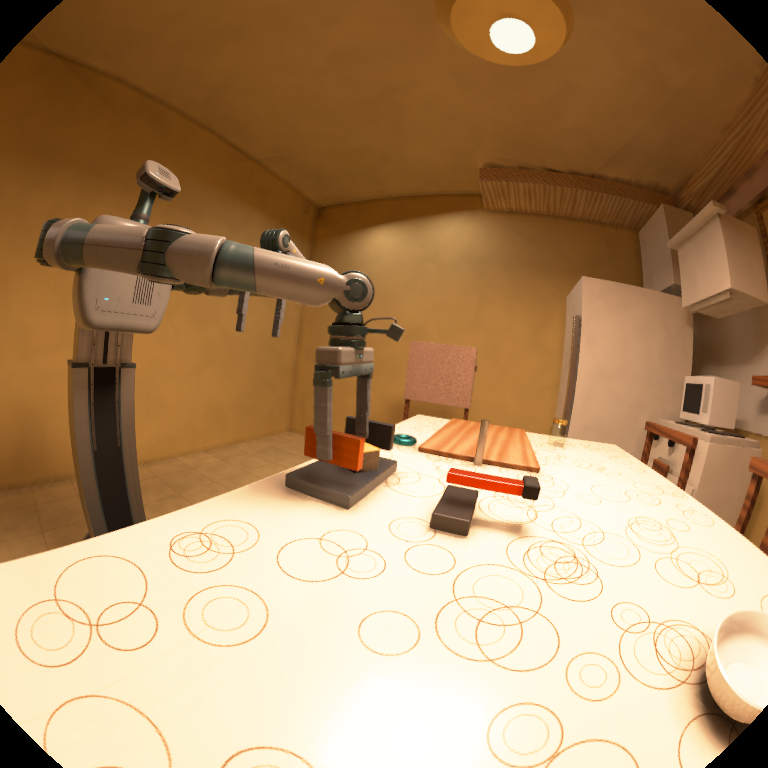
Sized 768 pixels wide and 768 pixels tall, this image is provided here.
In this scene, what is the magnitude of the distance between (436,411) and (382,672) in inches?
113.87

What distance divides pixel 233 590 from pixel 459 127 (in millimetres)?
2834

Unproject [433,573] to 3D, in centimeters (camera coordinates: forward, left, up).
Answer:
(30.1, -5.8, -22.2)

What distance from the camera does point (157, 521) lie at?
0.947ft

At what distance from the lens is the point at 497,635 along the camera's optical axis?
0.198m

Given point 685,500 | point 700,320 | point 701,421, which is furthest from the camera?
point 700,320

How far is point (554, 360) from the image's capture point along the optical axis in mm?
2545

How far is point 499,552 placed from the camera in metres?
0.346

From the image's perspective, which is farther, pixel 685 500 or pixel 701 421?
pixel 701 421

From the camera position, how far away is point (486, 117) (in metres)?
1.562

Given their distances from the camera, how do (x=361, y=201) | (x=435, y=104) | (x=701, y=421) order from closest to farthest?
1. (x=701, y=421)
2. (x=435, y=104)
3. (x=361, y=201)

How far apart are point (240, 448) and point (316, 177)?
302.7 centimetres

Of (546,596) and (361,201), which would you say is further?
(361,201)

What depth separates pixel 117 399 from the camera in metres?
0.693

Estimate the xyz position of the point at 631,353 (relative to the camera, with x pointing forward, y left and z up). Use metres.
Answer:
(1.679, -1.812, 0.223)

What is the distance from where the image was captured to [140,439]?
183.6cm

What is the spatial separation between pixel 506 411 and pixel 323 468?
8.370 feet

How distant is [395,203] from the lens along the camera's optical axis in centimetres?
310.0

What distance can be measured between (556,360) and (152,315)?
2.960m

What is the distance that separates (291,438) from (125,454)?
273.3 cm

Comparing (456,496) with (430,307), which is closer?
(456,496)

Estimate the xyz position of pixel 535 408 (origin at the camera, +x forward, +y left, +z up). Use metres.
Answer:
(2.627, -1.447, -0.234)

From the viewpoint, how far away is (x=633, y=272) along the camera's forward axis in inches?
84.95
